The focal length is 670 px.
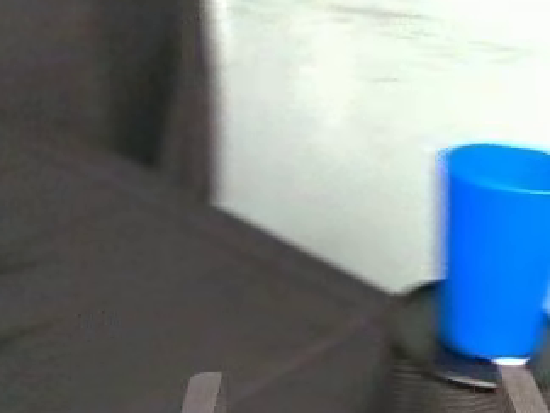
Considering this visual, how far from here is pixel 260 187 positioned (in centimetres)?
102.5

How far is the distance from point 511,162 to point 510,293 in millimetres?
66

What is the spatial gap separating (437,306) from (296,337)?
0.173m

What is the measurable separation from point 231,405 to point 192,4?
27.91 inches

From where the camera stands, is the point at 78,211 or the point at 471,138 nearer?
the point at 78,211

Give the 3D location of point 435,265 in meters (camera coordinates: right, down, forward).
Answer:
(0.195, 0.072, 0.808)

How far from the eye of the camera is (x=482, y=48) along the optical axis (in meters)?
0.682

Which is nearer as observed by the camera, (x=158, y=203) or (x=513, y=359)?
(x=513, y=359)

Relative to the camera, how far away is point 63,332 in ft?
1.483

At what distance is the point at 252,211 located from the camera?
1056 millimetres

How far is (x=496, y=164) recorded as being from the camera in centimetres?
30.0

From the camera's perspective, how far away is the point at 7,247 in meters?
0.552

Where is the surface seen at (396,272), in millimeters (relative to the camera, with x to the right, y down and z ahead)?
(157, 85, 860)

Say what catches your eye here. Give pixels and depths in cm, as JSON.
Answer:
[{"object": "blue cup", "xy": [508, 252], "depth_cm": 25.6}]

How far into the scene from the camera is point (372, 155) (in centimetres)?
83.8

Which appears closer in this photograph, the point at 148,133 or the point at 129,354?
the point at 129,354

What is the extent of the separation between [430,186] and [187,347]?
433mm

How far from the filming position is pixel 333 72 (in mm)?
852
